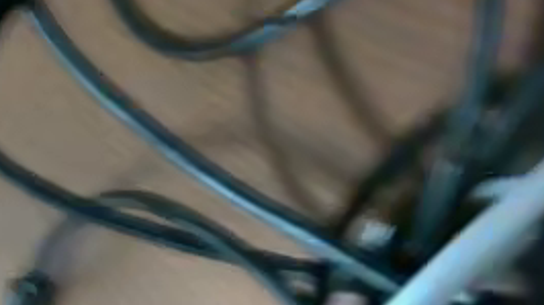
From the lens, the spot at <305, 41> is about 15 cm away.
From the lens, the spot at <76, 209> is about 21 cm away.
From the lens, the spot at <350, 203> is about 14 cm away.
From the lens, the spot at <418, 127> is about 13 cm away.
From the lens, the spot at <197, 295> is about 17 cm away.
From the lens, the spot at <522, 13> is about 12 cm away.
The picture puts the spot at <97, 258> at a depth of 20 cm.
